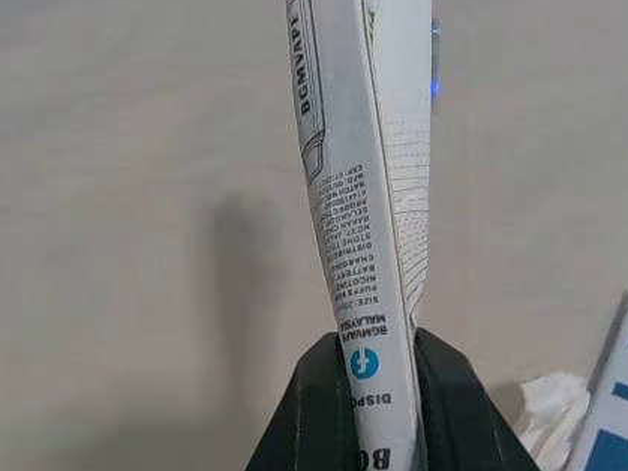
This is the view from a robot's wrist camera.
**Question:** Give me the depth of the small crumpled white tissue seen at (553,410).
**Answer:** ~25.6 centimetres.

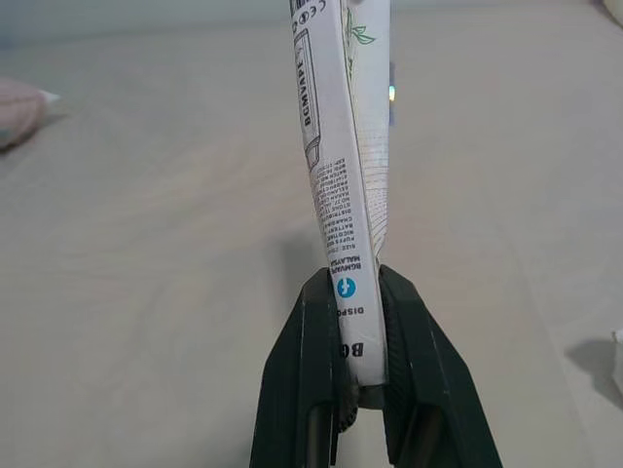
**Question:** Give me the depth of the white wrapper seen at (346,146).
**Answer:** ~9.2 centimetres.

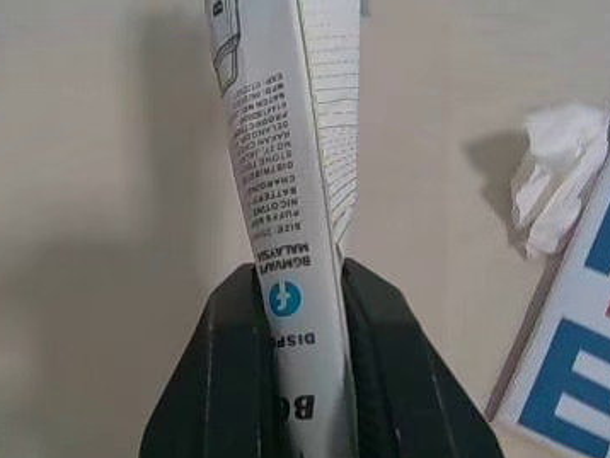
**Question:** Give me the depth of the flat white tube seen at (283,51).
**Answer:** ~9.2 centimetres.

